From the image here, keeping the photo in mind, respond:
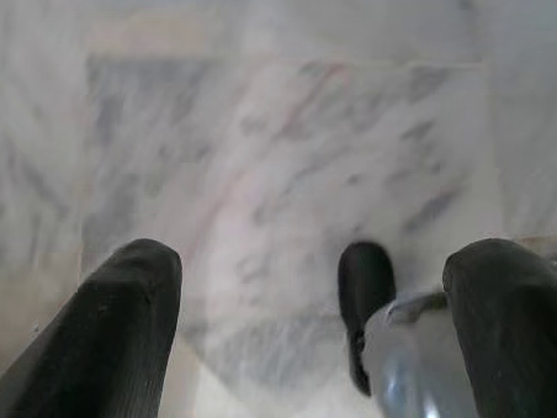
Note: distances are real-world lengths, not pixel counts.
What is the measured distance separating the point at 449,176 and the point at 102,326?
60.6cm

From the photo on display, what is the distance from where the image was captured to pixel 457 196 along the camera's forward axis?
622 mm

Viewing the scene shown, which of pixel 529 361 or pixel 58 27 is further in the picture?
pixel 58 27

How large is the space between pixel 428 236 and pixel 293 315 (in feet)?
0.65

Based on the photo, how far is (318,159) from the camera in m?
0.64

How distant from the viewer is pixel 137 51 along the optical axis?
2.126ft

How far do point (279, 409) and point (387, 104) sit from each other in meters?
0.42

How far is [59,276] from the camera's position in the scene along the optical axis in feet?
2.19

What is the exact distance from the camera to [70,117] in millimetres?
657

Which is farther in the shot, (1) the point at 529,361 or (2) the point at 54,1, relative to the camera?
(2) the point at 54,1

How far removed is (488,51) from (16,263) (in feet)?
2.21

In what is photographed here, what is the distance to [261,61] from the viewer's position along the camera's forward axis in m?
0.64

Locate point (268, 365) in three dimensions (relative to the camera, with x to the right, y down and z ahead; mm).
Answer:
(-14, 207, 644)

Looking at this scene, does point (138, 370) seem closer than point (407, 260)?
Yes

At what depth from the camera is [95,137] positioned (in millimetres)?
656

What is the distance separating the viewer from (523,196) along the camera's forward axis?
2.021 ft

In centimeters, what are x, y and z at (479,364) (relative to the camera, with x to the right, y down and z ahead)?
(3.5, 2.7, 8.4)

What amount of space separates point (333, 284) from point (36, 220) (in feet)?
1.34

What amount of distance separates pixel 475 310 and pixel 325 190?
55.0 cm

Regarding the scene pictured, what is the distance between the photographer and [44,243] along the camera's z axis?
0.67 metres

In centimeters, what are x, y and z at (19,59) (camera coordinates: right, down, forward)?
(-34.2, -19.6, 66.0)
